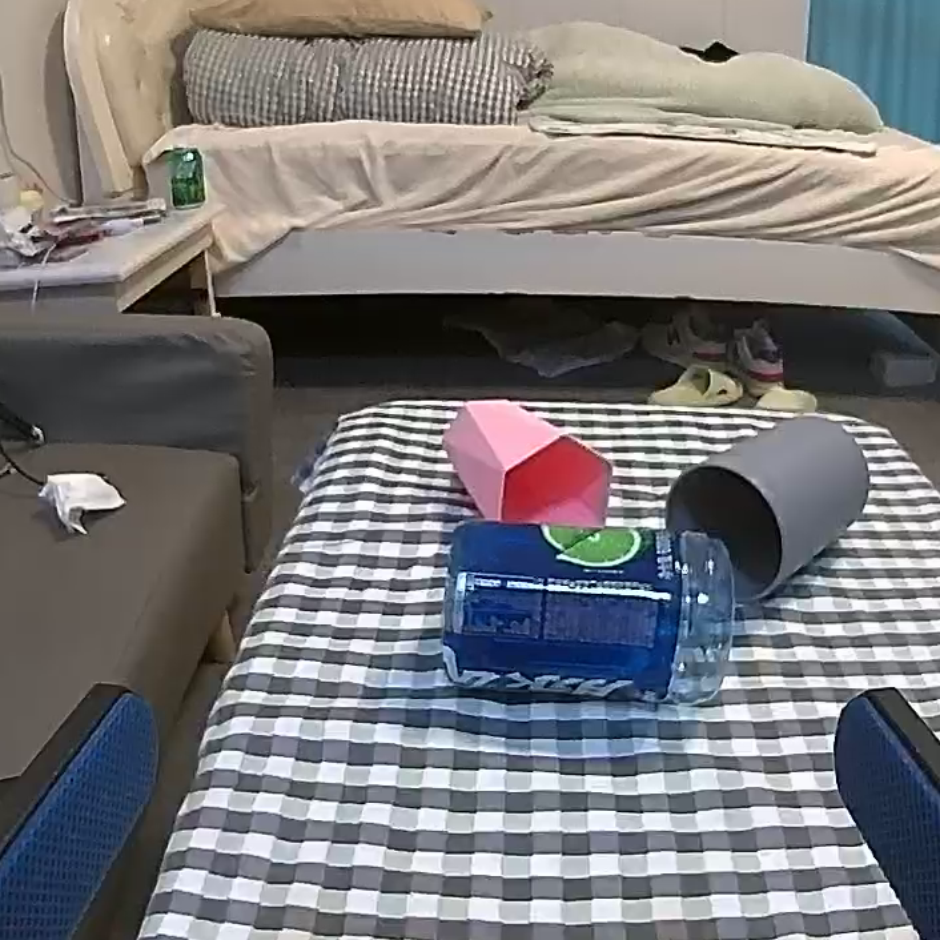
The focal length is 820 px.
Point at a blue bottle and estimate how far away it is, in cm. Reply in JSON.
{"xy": [605, 614], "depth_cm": 29.8}
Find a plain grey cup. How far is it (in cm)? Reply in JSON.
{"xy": [782, 493], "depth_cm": 36.2}
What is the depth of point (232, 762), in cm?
29.2
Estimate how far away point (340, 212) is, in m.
1.632
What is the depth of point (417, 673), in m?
0.344
